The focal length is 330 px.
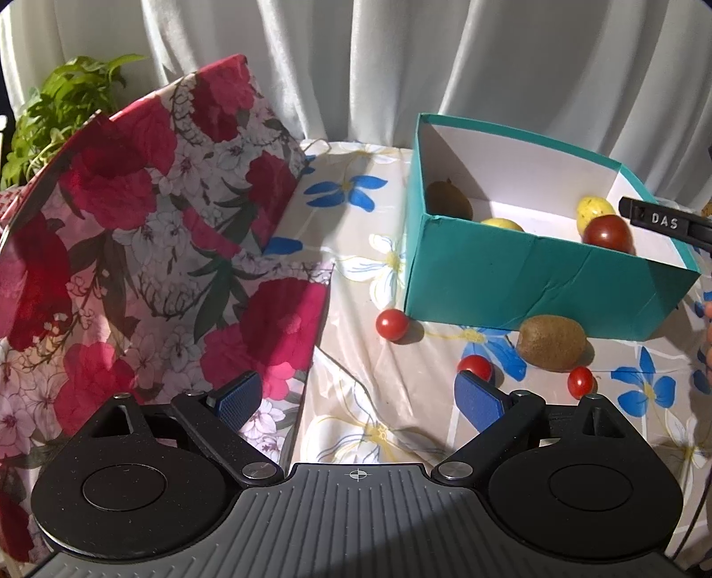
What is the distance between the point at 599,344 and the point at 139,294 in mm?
409

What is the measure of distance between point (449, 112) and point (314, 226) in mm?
274

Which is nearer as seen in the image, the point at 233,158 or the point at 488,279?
the point at 488,279

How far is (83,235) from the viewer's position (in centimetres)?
16.5

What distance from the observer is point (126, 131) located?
19.7 centimetres

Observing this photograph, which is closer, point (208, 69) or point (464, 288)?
point (464, 288)

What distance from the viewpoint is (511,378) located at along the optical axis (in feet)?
0.806

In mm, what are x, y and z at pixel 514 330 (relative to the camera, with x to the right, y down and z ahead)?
(142, 33, 274)

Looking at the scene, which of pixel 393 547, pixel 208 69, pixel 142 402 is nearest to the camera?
pixel 393 547

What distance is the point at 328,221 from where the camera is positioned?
366mm

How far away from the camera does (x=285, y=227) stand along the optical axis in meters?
0.361

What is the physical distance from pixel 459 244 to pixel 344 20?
1.289ft

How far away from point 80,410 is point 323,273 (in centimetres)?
23.7

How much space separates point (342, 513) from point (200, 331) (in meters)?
0.258

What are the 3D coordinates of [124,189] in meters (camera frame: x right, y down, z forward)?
(-0.178, -0.081, 0.202)

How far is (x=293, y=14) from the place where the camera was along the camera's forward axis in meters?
0.325

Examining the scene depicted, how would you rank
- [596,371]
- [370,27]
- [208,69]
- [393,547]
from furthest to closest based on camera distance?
[370,27]
[208,69]
[596,371]
[393,547]

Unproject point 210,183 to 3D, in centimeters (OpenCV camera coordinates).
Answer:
(-14.2, -10.8, 29.1)

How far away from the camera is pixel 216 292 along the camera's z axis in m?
0.289

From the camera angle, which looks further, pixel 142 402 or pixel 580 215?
pixel 580 215

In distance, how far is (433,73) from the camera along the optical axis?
0.386m

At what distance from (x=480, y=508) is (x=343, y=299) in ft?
0.829

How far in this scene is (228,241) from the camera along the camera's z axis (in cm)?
30.6
